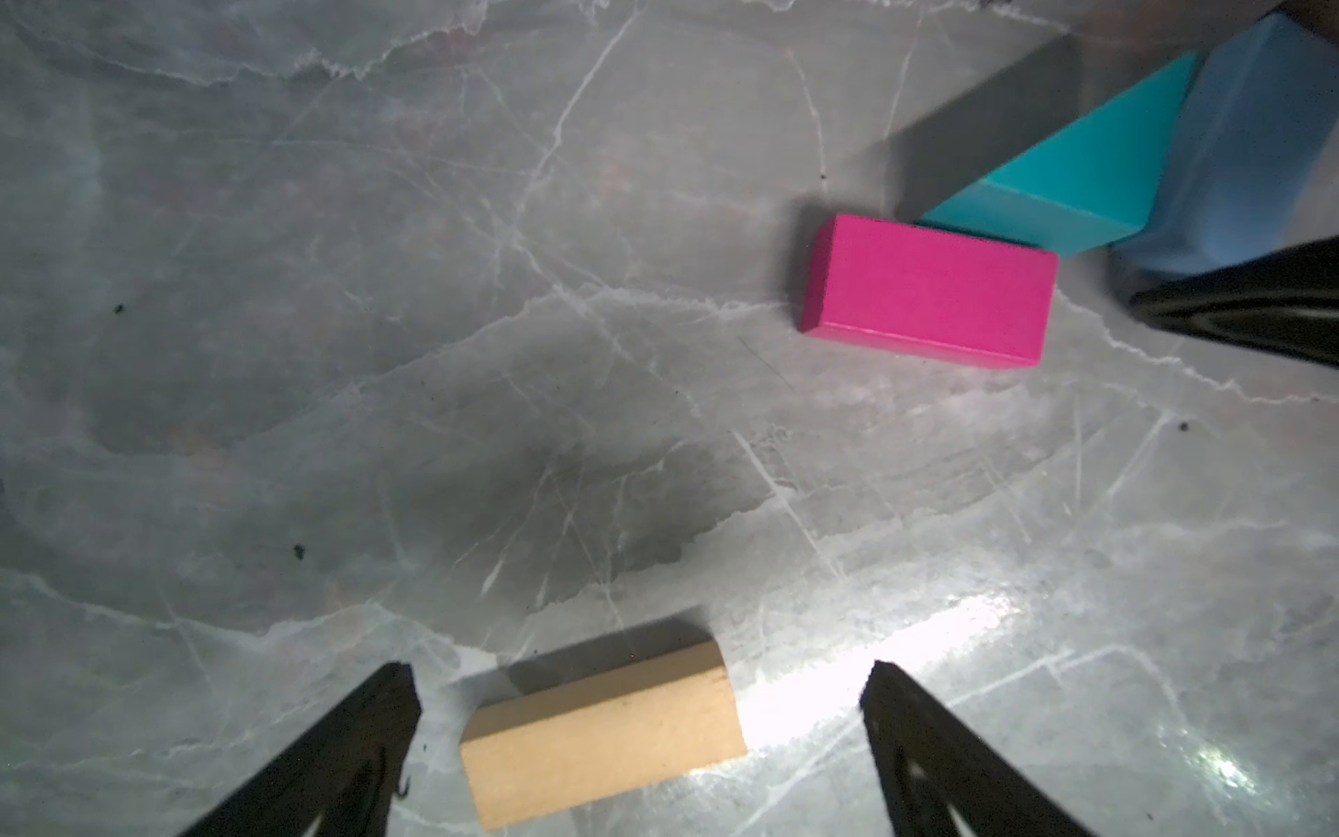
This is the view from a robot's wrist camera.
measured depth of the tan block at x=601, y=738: 128 mm
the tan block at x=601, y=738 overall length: 76 mm
